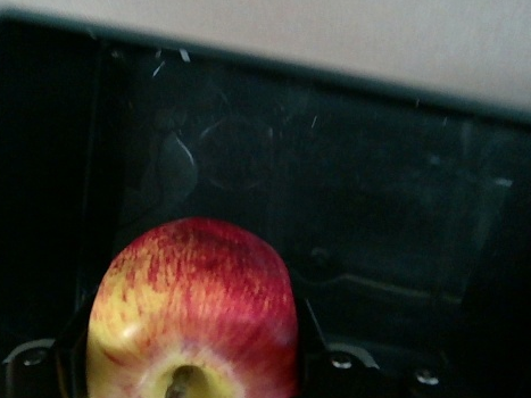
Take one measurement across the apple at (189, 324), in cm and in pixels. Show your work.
Actual size ≈ 6.0 cm
Edges: (89, 324), (297, 324)
Size in the image = 297 − 89 = 208 px
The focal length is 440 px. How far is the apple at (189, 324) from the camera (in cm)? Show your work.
Distance = focal length × actual size ÷ size in the image = 440 × 6.0 ÷ 208 = 12.7 cm
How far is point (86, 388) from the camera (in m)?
0.130
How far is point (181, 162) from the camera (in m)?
0.264
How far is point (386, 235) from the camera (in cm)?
26.4
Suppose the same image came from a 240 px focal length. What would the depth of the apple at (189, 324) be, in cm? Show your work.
Distance = focal length × actual size ÷ size in the image = 240 × 6.0 ÷ 208 = 6.9 cm
